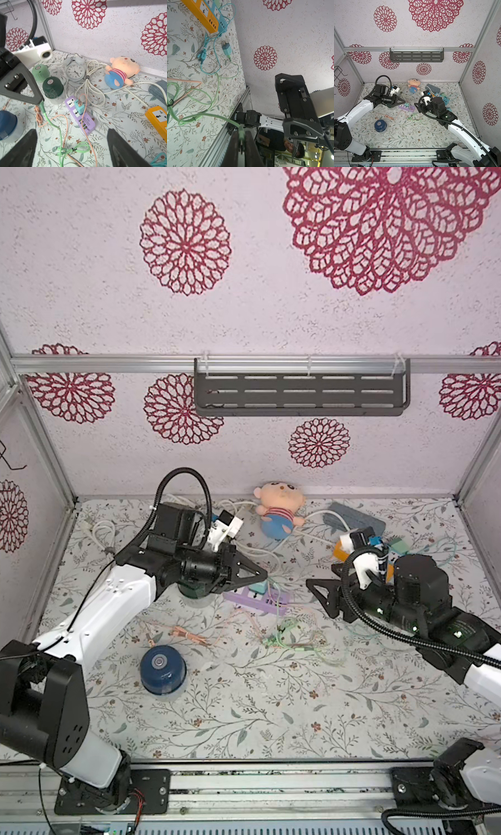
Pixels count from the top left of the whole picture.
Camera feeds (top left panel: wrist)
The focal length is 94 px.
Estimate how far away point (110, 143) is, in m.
0.091
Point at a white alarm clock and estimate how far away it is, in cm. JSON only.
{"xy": [74, 70], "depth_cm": 48.9}
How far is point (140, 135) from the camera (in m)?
0.312
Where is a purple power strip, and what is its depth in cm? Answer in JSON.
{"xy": [79, 114], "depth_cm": 35.7}
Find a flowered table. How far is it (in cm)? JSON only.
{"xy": [120, 115], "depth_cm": 36.5}
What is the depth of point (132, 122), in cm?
34.1
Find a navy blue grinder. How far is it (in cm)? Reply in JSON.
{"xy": [0, 125], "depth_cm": 30.8}
